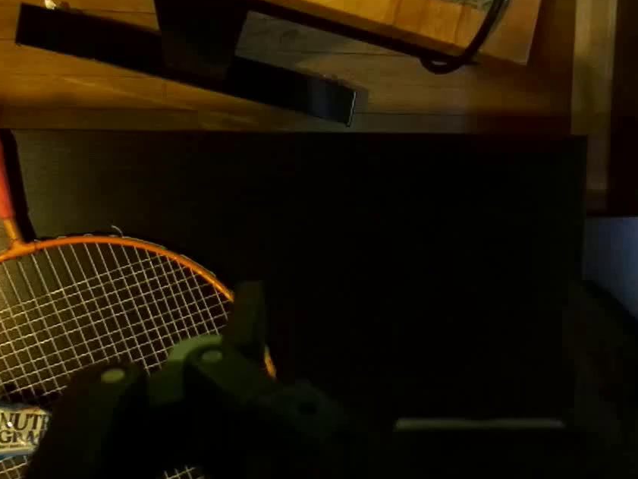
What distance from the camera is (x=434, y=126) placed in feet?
4.093

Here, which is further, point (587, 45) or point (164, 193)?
point (587, 45)

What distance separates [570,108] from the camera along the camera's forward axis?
1.313m

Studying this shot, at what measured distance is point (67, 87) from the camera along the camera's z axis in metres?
1.067

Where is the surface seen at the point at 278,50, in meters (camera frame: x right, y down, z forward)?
(-0.086, -0.394, 1.156)

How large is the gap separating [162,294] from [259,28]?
33.17 inches

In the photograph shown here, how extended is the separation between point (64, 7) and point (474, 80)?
86.3cm

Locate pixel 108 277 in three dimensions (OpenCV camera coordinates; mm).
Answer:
(-167, 30, 439)

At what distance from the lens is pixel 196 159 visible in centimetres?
44.6

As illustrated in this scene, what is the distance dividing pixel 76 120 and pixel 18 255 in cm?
74.9

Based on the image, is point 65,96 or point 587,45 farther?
point 587,45

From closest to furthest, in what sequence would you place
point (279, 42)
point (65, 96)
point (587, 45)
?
point (65, 96) < point (279, 42) < point (587, 45)

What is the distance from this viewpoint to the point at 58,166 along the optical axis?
42.5 cm

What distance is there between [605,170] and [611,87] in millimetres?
187

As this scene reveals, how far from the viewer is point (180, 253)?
17.76 inches

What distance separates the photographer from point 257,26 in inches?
44.89

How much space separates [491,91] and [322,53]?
0.399m

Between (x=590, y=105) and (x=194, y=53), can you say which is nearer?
(x=194, y=53)

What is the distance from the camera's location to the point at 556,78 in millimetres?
1297

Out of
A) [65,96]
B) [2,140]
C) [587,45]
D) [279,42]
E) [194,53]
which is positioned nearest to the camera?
[2,140]

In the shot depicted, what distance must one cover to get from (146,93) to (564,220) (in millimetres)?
857

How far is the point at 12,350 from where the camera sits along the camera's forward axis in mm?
429

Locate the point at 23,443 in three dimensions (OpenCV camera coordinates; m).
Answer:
(-0.223, 0.154, 0.418)
